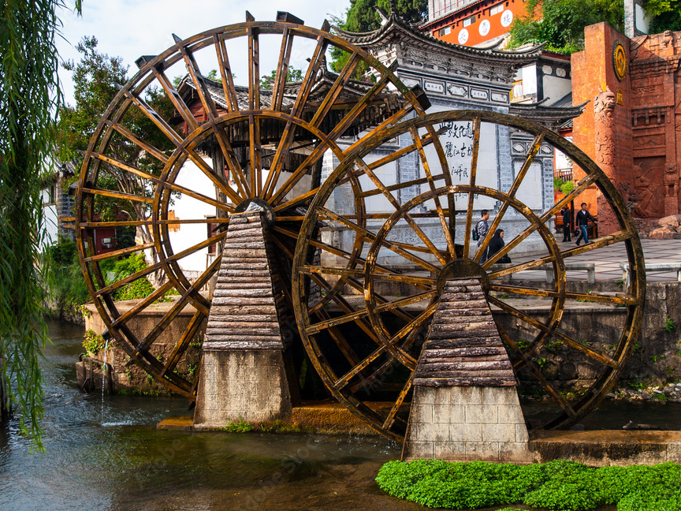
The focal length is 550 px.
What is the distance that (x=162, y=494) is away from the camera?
217 inches

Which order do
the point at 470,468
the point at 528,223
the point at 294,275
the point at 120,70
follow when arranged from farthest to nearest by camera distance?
the point at 528,223
the point at 120,70
the point at 294,275
the point at 470,468

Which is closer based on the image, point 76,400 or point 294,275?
point 294,275

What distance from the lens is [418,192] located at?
1444 centimetres

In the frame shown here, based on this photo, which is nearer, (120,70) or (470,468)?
(470,468)

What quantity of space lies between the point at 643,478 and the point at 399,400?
237 centimetres

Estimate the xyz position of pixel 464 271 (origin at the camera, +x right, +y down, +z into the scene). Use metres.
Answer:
(1.35, 0.17, 5.99)

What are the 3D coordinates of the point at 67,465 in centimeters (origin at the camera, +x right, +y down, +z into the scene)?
(-318, 244, 650)

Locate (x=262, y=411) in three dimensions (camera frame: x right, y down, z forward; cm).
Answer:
(-95, 189, 676)

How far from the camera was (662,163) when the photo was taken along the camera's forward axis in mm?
21123

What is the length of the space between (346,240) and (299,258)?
6.66m

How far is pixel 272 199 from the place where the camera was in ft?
24.5

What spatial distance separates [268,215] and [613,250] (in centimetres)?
1301

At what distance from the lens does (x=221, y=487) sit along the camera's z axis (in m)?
5.61

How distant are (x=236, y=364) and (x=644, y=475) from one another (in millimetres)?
4421

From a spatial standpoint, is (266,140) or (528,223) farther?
(528,223)

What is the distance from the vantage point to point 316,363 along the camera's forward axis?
618 cm

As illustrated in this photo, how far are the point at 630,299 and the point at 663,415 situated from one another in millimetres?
2991

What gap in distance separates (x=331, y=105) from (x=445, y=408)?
416cm

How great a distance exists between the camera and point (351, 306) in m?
8.41

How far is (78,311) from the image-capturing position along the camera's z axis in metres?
16.8

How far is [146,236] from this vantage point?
16.7m

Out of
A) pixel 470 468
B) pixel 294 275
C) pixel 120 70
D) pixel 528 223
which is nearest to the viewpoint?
pixel 470 468
